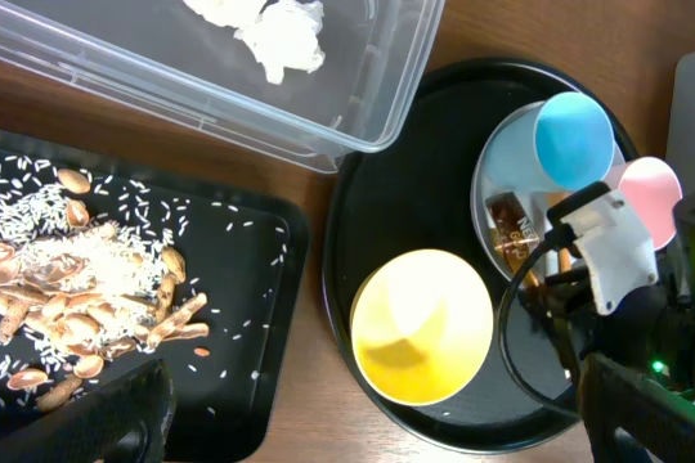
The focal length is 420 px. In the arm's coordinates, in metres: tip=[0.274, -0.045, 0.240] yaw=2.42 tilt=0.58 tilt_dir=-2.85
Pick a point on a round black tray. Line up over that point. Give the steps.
Round black tray: at (399, 211)
Where the gripper would land: (275, 281)
Gap right in the image ≈ 0.105 m
Gap up in the image ≈ 0.059 m
Image right, in the arm's axes = (cos(yaw), sin(yaw)) = (cos(2.42), sin(2.42)) = (-0.751, 0.661)
Image up, in the arm's axes = (-sin(yaw), cos(yaw)) = (-0.661, -0.751)
Move = gap right × image right + gap up × image up = 0.105 × (-0.751, 0.661) + 0.059 × (-0.661, -0.751) = (-0.118, 0.025) m
New position = tip + move = (0.274, -0.045) + (-0.118, 0.025) = (0.156, -0.020) m
Distance to move = √((-0.118)² + 0.025²) = 0.121 m
Lined up already (within 0.02 m)? 0.121 ≥ 0.02, so no
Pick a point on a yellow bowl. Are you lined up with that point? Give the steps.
Yellow bowl: at (422, 306)
Where the gripper would land: (275, 281)
Gap right in the image ≈ 0.127 m
Gap up in the image ≈ -0.024 m
Image right, in the arm's axes = (cos(yaw), sin(yaw)) = (cos(2.42), sin(2.42)) = (-0.751, 0.661)
Image up, in the arm's axes = (-sin(yaw), cos(yaw)) = (-0.661, -0.751)
Move = gap right × image right + gap up × image up = 0.127 × (-0.751, 0.661) + (-0.024) × (-0.661, -0.751) = (-0.080, 0.102) m
New position = tip + move = (0.274, -0.045) + (-0.080, 0.102) = (0.194, 0.057) m
Distance to move = √((-0.080)² + 0.102²) = 0.130 m
Lined up (within 0.02 m)? 0.130 ≥ 0.02, so no
